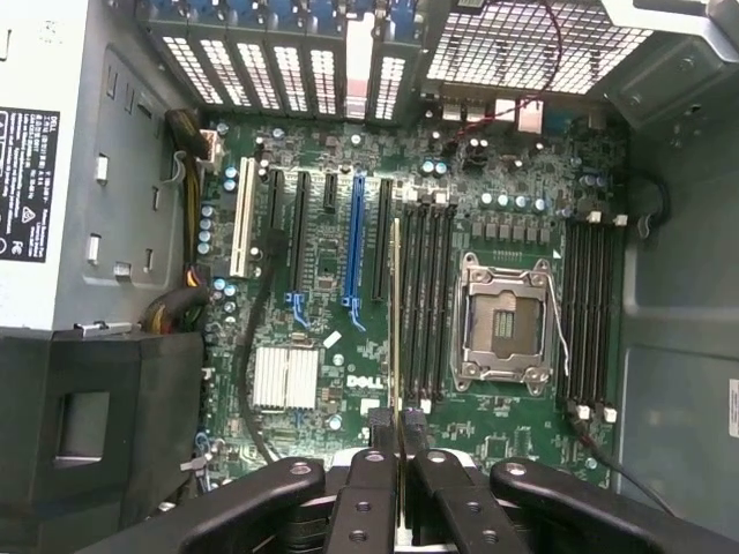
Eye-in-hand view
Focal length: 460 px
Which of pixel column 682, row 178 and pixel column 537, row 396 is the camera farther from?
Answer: Pixel column 537, row 396
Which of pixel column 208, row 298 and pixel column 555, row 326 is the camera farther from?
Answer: Pixel column 555, row 326
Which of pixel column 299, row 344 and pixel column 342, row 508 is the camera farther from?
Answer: Pixel column 299, row 344
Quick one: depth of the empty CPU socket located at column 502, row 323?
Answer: Around 0.339 meters
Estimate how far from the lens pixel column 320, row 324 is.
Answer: Around 0.335 meters
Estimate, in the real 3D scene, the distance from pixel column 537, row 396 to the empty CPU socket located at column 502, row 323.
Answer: Around 0.061 meters
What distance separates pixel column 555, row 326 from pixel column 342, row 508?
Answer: Around 0.296 meters
